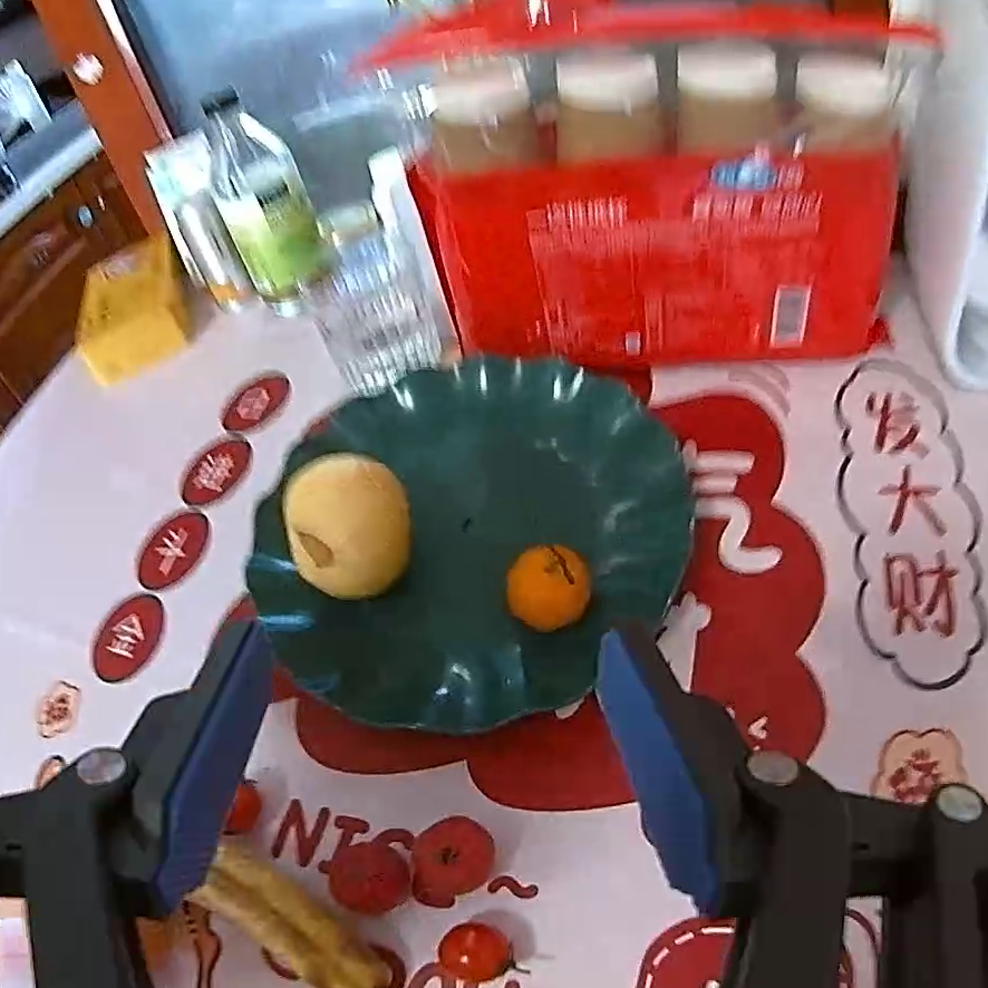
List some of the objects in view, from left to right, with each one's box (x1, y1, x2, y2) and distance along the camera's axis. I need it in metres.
yellow box: [76, 236, 191, 386], 0.560 m
clear plastic bottle: [202, 89, 328, 313], 0.497 m
red tomato: [224, 779, 263, 834], 0.277 m
green scalloped plate: [248, 357, 694, 734], 0.393 m
yellow pear: [282, 453, 410, 600], 0.313 m
clear drinking glass: [304, 206, 443, 396], 0.465 m
red tomato: [437, 922, 515, 984], 0.210 m
small orange fruit: [506, 544, 591, 632], 0.299 m

